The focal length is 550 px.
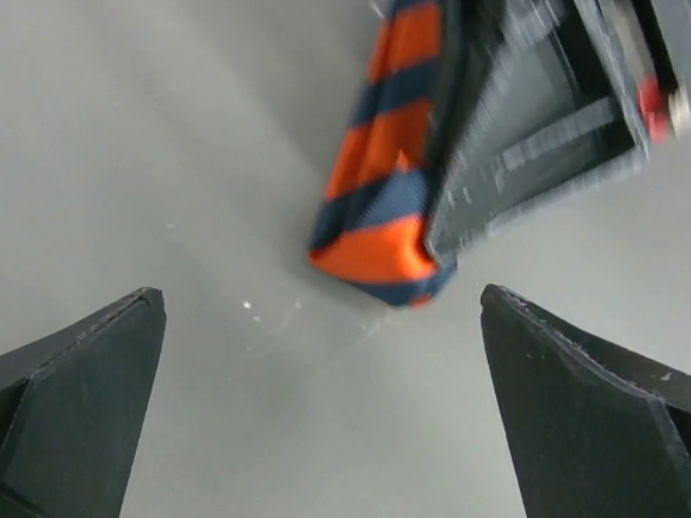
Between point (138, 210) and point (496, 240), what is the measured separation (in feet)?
0.53

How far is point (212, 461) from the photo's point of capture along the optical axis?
0.699 feet

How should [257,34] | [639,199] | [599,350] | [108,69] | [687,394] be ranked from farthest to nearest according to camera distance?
[639,199] > [257,34] > [108,69] > [599,350] > [687,394]

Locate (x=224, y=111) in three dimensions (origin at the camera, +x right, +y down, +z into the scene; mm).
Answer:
(-53, -65, 236)

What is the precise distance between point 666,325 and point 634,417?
0.23 metres

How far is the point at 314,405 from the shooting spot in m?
0.23

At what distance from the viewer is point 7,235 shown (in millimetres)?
205

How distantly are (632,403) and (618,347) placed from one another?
26mm

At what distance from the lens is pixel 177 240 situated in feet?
0.73

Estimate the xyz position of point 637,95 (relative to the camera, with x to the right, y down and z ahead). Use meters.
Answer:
(0.094, -0.053, 0.177)

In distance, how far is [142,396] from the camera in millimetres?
134

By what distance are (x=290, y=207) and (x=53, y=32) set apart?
12.6cm

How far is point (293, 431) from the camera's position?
223 mm

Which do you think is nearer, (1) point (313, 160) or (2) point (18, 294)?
(2) point (18, 294)

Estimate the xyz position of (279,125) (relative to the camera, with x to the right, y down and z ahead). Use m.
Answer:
(-0.030, -0.060, 0.242)

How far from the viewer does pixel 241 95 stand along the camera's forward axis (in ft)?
0.79

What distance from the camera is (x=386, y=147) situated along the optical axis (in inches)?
8.97

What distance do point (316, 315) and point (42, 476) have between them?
15.0cm

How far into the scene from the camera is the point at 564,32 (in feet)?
0.56

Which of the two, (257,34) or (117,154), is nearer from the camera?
(117,154)

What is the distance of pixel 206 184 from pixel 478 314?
0.13m

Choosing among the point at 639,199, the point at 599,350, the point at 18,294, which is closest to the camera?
the point at 599,350

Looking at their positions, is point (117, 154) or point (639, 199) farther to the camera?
point (639, 199)
